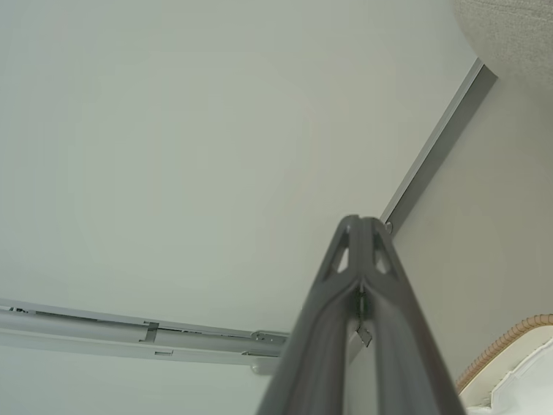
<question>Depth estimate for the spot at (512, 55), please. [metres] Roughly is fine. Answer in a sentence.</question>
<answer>Seen from the camera, the spot at (512, 55) lies at a depth of 0.27 m.</answer>
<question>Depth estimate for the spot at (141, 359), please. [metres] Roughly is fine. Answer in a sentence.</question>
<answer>Seen from the camera, the spot at (141, 359) lies at a depth of 0.91 m.</answer>
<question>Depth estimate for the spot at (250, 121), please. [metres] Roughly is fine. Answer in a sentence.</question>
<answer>Seen from the camera, the spot at (250, 121) lies at a depth of 0.67 m.</answer>
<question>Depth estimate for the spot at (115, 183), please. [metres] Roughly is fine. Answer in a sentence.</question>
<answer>Seen from the camera, the spot at (115, 183) lies at a depth of 0.73 m.</answer>
